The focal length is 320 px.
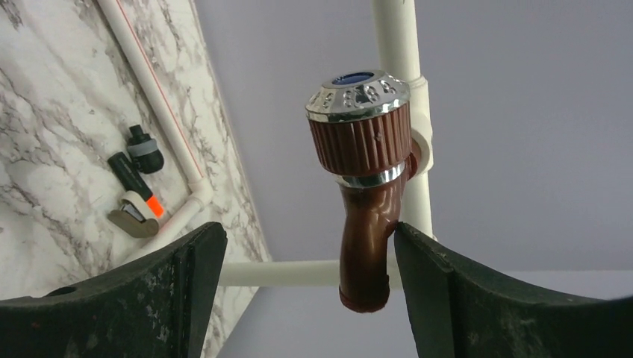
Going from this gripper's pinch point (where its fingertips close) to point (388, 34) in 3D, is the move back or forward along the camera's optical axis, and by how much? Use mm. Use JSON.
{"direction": "forward", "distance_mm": 37}

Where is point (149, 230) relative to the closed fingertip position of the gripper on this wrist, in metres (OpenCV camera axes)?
(-0.225, 0.049, 0.289)

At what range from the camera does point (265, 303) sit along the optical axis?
74.3cm

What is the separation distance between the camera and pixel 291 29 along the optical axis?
589mm

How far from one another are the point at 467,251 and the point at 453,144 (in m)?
0.239

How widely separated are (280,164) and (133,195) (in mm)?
332

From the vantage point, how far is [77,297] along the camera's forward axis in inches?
2.36

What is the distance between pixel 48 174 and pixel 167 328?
0.367m

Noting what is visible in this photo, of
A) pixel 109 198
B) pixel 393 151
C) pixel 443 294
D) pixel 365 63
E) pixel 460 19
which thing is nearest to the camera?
pixel 443 294

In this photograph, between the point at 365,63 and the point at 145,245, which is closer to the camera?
the point at 145,245

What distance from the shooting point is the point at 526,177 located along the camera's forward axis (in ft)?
1.915

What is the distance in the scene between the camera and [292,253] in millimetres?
806

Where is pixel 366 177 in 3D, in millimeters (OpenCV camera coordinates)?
(17, -1, 118)

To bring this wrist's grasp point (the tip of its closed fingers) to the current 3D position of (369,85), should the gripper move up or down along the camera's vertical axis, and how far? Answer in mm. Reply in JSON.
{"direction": "up", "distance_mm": 50}

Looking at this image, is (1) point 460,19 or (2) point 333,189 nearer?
(1) point 460,19

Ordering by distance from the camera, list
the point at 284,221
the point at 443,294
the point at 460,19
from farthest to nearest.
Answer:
1. the point at 284,221
2. the point at 460,19
3. the point at 443,294

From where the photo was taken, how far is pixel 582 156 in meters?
0.544

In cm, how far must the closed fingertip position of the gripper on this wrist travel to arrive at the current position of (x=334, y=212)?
57.9

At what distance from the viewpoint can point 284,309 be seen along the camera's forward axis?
0.716 m

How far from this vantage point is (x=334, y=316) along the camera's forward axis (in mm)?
667

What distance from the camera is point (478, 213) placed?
2.087 feet

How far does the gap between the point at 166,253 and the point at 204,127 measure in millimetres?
559

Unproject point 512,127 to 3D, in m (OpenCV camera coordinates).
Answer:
(0.336, -0.092, 0.557)

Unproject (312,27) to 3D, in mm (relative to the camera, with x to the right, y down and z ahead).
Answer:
(-11, -275, 577)

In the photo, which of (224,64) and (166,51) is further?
(224,64)

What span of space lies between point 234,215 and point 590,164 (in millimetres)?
663

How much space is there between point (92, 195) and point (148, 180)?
0.089 meters
